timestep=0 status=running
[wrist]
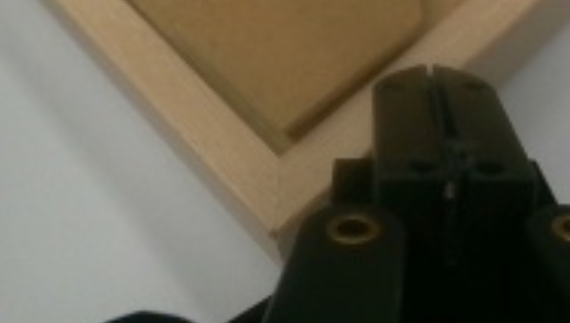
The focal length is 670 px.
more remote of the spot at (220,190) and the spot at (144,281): the spot at (144,281)
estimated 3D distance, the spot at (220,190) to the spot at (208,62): 0.019 m
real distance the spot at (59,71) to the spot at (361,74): 0.081 m
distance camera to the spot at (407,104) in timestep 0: 0.086 m
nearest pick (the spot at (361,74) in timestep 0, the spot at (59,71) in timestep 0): the spot at (361,74) in timestep 0
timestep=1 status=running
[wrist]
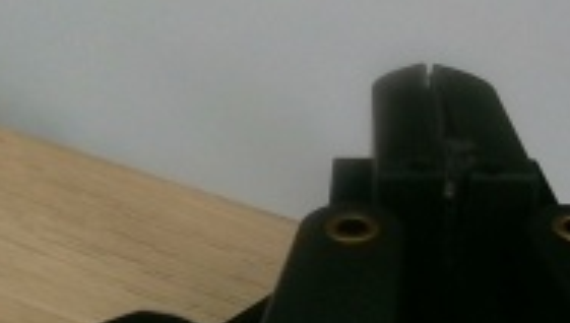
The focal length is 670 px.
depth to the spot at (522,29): 0.287 m
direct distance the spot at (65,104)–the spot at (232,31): 0.073 m
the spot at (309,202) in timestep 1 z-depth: 0.239 m
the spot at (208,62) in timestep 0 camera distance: 0.101 m
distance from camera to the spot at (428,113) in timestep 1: 0.093 m
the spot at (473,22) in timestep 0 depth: 0.099 m
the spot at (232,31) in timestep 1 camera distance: 0.285 m
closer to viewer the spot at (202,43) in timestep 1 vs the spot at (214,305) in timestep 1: the spot at (214,305) in timestep 1
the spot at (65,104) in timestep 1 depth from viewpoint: 0.263 m
